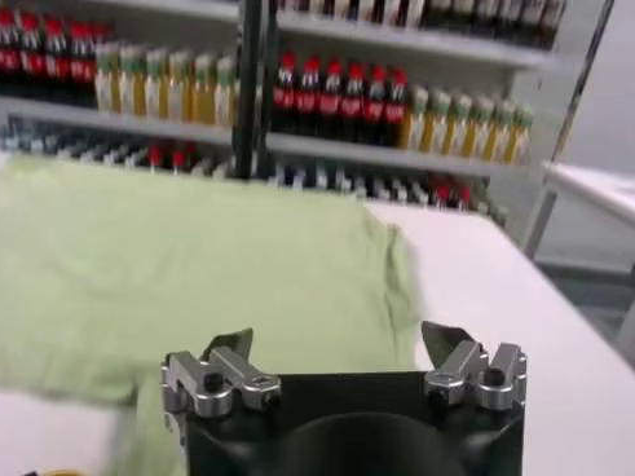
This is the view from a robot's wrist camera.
The distance from the surface at x=113, y=283 to the surface at x=561, y=210 is 236.4 cm.
In this image, the depth of the surface at x=113, y=283 is roughly 34.0 cm.
A straight line from the surface at x=247, y=291 to the surface at x=118, y=202 would be 20.1 cm long.
From the viewpoint, the surface at x=247, y=291 is farther than the surface at x=558, y=431 by approximately 8.4 cm.
The distance separating the surface at x=585, y=27 and the surface at x=558, y=431 is roughly 136.2 cm.
